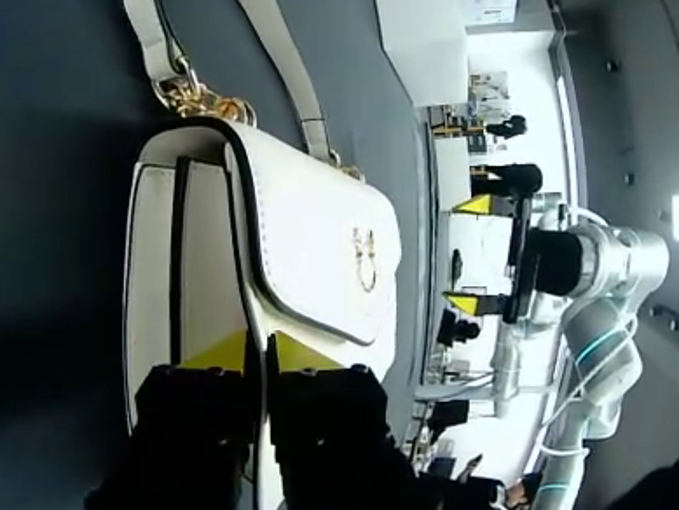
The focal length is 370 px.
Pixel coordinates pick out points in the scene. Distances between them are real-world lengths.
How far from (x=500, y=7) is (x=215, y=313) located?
5222mm

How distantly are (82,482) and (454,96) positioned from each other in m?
0.868

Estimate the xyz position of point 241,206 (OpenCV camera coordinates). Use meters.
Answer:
(-0.029, -0.014, 0.107)

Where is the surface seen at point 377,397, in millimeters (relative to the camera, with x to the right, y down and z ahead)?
(11, 35, 86)

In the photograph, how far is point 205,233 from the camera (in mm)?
119

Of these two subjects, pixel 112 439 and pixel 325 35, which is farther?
pixel 325 35

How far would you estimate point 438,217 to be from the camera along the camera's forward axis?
61.79 inches

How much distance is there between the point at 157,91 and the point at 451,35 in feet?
1.814

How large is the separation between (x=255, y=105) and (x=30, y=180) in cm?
14.3

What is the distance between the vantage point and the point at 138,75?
11.5 centimetres

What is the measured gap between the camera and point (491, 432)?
4.600 m

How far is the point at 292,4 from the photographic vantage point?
24.4cm

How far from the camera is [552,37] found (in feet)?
13.240

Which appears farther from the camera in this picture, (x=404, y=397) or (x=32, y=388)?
(x=404, y=397)

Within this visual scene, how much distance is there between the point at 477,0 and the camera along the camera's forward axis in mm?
3582

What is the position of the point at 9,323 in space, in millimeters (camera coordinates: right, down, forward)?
(-93, 25, 75)

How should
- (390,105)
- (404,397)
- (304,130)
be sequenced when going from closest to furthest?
(304,130), (390,105), (404,397)

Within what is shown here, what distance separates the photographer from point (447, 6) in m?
0.504

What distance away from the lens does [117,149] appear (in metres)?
0.111

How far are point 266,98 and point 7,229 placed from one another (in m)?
0.172

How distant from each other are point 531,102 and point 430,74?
523.1 centimetres

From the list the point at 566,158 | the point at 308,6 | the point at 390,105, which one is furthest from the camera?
the point at 566,158

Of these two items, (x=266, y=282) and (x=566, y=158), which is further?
(x=566, y=158)
